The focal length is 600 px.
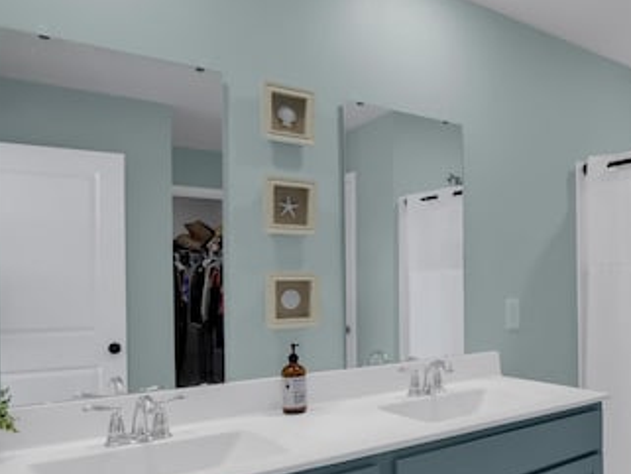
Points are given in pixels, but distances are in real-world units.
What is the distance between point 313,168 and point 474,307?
0.93 m

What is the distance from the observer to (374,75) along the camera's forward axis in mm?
2300

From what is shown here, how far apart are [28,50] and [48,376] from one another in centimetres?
84

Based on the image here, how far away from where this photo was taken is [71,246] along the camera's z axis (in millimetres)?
1774

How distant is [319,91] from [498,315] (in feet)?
3.99

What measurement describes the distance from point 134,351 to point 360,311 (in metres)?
0.75

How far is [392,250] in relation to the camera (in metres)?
2.28

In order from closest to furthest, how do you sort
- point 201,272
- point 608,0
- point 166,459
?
1. point 166,459
2. point 201,272
3. point 608,0

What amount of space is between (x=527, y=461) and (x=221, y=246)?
116 centimetres

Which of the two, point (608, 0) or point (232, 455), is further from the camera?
point (608, 0)

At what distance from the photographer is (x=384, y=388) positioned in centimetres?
218

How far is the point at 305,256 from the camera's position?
2.10 m

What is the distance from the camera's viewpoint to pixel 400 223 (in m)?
2.30

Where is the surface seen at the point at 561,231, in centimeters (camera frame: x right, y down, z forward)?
(119, -3, 279)

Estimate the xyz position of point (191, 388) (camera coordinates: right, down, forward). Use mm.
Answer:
(-352, 451, 1861)

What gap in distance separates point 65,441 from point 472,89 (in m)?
1.95

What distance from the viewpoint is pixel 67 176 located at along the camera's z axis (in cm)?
178

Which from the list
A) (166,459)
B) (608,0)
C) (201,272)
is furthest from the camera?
(608,0)

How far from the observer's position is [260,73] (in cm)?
207

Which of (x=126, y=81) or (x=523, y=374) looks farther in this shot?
(x=523, y=374)

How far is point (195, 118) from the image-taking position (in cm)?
196

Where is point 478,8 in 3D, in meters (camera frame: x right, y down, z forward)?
(0.71, -0.98, 2.60)

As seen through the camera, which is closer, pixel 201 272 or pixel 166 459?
pixel 166 459
